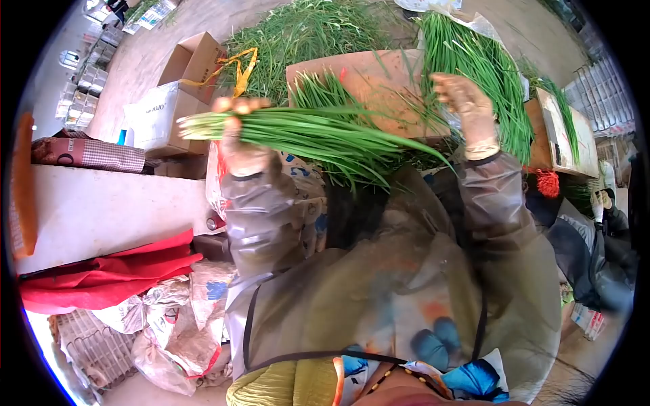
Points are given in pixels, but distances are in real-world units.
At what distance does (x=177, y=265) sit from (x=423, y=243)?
0.92m

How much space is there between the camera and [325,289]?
0.829 ft

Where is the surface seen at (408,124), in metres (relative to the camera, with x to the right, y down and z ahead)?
(0.255, -0.258, 0.584)

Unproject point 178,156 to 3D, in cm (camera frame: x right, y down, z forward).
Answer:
(-86.3, -28.3, 95.3)

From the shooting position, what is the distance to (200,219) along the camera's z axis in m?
0.85

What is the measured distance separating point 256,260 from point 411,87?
673mm

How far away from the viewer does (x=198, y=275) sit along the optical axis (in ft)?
2.77

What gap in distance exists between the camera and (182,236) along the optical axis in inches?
28.63

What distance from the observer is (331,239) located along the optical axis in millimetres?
481

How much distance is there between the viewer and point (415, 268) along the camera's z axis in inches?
11.45

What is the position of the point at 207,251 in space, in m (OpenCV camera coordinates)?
(-0.672, 0.257, 1.006)

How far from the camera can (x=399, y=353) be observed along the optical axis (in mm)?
145

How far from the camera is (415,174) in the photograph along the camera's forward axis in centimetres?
65.7

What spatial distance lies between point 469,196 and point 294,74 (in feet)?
2.18

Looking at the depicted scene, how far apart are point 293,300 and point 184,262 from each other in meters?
0.74

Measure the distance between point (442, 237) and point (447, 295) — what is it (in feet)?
0.41

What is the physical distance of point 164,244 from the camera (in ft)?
2.08

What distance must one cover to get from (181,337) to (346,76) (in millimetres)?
1536
